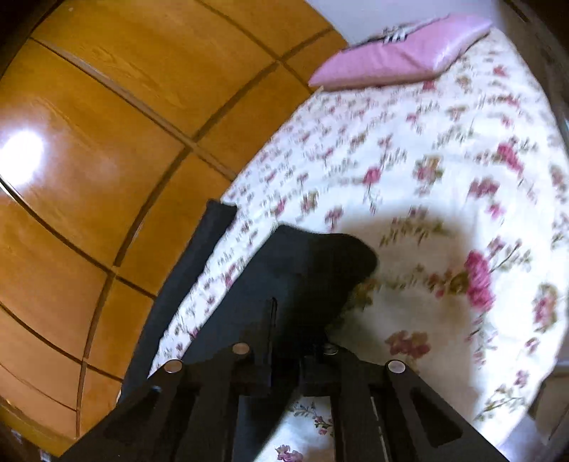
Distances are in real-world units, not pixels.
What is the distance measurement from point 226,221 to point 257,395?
1.021 ft

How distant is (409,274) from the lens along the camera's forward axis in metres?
0.100

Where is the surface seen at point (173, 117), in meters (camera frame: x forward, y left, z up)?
(0.403, 0.255, 0.303)

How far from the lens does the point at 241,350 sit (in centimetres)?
7.3

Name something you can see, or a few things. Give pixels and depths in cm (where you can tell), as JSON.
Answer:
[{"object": "pants", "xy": [306, 270]}, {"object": "bedspread", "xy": [445, 178], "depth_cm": 11.0}, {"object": "pink pillow", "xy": [391, 57]}, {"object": "wardrobe", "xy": [107, 142], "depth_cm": 34.0}]

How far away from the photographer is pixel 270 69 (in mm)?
461

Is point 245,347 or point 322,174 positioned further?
point 322,174

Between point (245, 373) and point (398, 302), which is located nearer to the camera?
point (245, 373)

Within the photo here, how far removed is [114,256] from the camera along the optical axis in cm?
42.6

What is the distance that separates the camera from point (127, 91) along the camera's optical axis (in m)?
0.316

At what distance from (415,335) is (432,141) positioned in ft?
0.491

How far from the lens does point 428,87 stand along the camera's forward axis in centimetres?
17.0

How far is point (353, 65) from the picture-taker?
0.271m

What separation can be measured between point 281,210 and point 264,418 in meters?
0.208

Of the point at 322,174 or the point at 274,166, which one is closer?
the point at 322,174

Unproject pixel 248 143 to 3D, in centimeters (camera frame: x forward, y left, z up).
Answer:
(51.2, 8.6, 26.4)

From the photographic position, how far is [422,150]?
0.136m
